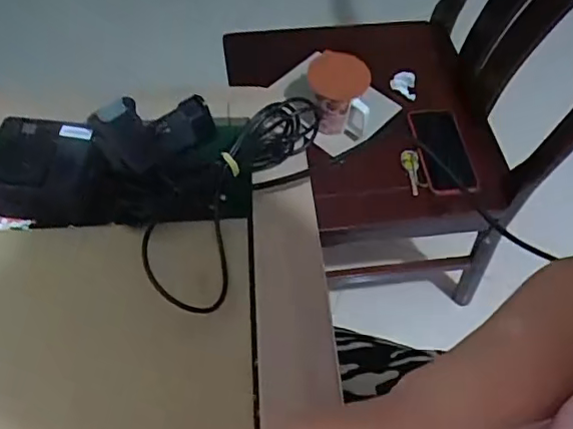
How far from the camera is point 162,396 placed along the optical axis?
17.42 inches

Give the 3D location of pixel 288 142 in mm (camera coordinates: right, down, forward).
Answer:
(1, -61, 475)

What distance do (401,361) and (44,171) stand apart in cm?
37.4

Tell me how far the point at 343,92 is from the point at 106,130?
64.5 cm

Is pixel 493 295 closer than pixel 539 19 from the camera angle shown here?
No

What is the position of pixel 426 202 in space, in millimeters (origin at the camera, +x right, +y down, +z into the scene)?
(216, -18, 867)

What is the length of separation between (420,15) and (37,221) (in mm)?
885

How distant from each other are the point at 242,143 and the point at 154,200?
0.278 feet

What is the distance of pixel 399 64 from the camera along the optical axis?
4.363ft

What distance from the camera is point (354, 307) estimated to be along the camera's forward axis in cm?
127.1

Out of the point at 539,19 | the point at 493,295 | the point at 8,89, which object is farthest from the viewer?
the point at 8,89

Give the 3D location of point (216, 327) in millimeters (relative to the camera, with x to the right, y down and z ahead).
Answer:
(-55, 89, 442)

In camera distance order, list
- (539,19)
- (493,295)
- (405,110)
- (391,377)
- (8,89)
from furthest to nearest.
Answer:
(8,89) → (493,295) → (405,110) → (539,19) → (391,377)

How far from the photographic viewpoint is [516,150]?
0.935 m

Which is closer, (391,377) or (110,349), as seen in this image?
(110,349)

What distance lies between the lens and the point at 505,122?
89.3cm

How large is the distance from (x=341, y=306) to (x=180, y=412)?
855 millimetres

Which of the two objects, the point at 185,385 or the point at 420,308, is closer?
the point at 185,385

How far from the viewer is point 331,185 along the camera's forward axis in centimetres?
85.7

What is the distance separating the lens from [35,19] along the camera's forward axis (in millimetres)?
1486

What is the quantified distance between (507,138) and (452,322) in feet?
1.778

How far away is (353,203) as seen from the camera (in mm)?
860

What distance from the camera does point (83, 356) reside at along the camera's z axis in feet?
1.417
